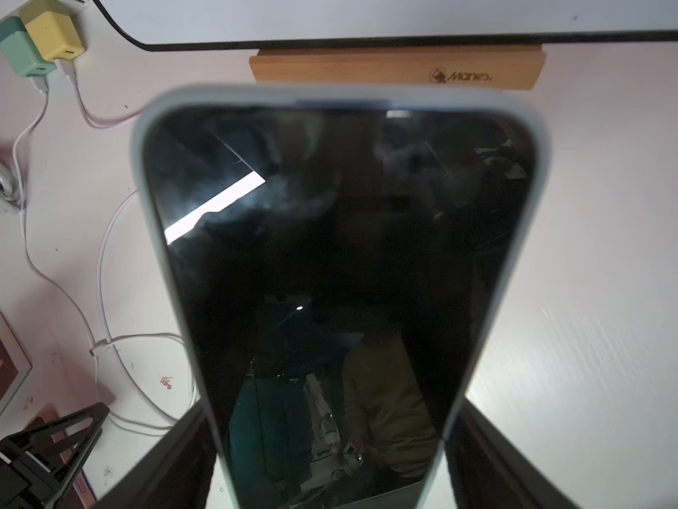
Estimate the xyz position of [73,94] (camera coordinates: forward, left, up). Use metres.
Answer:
(0.331, 0.325, 0.182)

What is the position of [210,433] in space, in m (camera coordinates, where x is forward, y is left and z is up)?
(0.085, 0.039, -0.051)

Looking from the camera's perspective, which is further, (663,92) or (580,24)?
(663,92)

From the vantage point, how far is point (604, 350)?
21.2cm

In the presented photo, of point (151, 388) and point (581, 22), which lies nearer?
point (581, 22)

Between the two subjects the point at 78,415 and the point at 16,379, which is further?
the point at 16,379

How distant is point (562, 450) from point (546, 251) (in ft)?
0.452

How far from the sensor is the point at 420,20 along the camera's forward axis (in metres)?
0.175

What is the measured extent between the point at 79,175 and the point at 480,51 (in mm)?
432

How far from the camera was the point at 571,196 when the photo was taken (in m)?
0.215

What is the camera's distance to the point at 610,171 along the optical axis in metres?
0.209

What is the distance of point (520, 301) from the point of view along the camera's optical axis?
22.4 cm

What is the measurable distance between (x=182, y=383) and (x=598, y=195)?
402mm

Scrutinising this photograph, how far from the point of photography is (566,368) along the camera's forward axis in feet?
0.716

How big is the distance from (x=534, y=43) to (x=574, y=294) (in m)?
0.160

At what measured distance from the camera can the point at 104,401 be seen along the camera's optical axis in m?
0.330

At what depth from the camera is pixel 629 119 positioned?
20.5 centimetres

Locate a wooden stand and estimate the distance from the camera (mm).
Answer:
(396, 66), 183 mm
